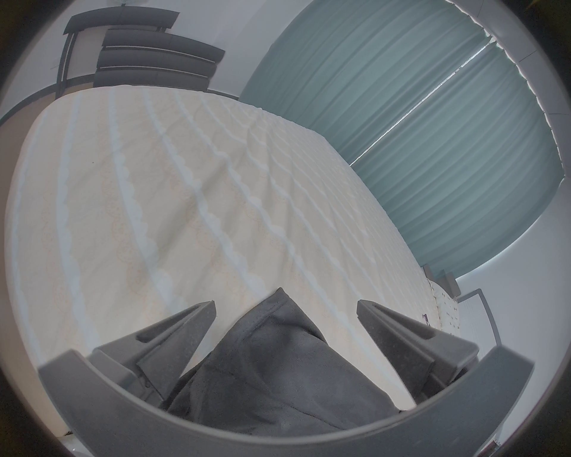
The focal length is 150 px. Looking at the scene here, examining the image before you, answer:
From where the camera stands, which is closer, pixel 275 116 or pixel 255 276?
pixel 255 276

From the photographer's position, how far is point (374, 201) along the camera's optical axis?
94.5cm

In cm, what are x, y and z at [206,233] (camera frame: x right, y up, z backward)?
(-8.5, -0.5, -15.8)

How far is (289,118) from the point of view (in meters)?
1.473

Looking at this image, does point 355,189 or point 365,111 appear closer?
point 355,189

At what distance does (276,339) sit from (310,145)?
0.729 metres

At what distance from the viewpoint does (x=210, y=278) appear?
13.7 centimetres

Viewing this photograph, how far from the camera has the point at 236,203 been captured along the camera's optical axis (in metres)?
0.206

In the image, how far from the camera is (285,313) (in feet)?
0.507

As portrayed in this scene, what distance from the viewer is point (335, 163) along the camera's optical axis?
2.489 feet

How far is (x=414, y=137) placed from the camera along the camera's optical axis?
0.944 meters

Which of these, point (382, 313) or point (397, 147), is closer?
point (382, 313)

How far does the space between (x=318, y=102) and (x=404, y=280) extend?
1647mm

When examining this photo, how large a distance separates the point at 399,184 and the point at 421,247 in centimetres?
69.1

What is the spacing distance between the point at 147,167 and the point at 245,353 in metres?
0.231

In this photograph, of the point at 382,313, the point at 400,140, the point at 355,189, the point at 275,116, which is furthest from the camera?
the point at 400,140

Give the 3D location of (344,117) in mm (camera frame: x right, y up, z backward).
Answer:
(562, 1042, -1199)

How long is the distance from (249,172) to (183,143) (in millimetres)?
121

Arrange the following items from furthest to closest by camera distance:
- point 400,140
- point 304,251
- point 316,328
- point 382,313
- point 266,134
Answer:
point 400,140 → point 266,134 → point 304,251 → point 316,328 → point 382,313

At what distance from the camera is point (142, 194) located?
128mm

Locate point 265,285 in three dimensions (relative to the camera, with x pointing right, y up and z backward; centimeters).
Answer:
(-2.2, -6.5, -16.9)

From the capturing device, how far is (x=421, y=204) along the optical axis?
1.115m

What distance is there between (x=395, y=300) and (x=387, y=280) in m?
0.067
